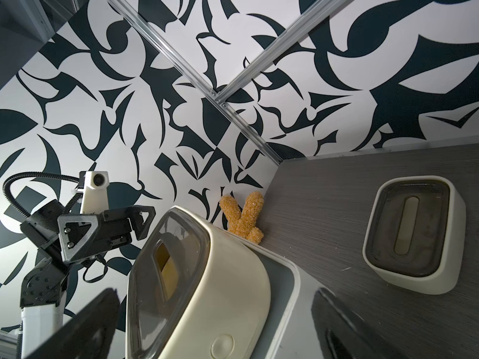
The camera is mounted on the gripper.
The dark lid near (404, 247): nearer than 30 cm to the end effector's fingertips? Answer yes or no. No
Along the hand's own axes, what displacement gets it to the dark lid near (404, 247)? 33.9 cm right, 17.6 cm down, 22.1 cm forward
